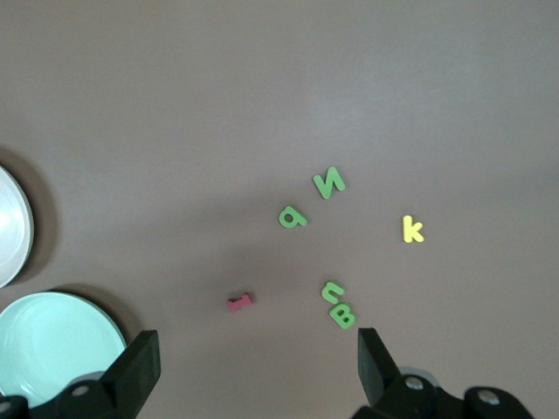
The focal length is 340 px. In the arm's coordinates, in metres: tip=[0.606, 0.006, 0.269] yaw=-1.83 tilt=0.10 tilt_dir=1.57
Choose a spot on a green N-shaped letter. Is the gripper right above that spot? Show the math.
Green N-shaped letter: at (333, 181)
Spot straight below the gripper: (290, 228)
Offset right in the picture ≈ 0.051 m
Offset up in the picture ≈ 0.060 m
Picture right, in the arm's axes = (cos(yaw), sin(yaw)) = (cos(-1.83), sin(-1.83)) = (-0.256, -0.967)
Picture up, in the arm's axes = (-sin(yaw), cos(yaw)) = (0.967, -0.256)
Move = offset right × picture right + offset up × picture up = 0.051 × (-0.256, -0.967) + 0.060 × (0.967, -0.256) = (0.045, -0.065) m
Goal = tip + move = (0.606, 0.006) + (0.045, -0.065) = (0.651, -0.059) m
Length of the move = √(0.045² + (-0.065)²) = 0.079 m
Lined up (within 0.02 m)? 0.079 ≥ 0.02, so no
